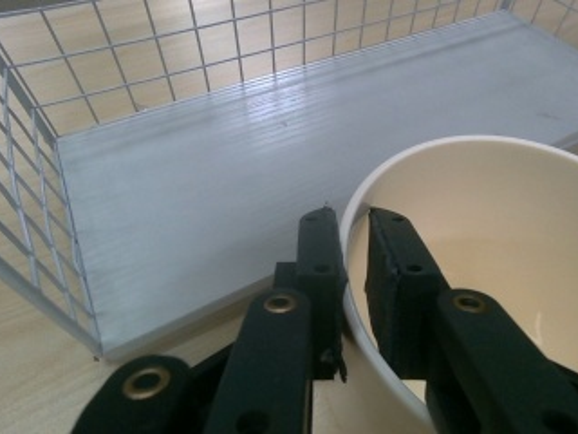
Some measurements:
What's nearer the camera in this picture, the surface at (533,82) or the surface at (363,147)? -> The surface at (363,147)
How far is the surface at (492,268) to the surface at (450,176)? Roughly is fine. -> 5 centimeters
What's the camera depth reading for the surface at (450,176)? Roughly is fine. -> 16 centimeters
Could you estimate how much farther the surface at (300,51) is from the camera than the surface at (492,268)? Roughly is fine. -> 15 centimeters
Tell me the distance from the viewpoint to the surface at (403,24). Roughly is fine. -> 36 centimeters
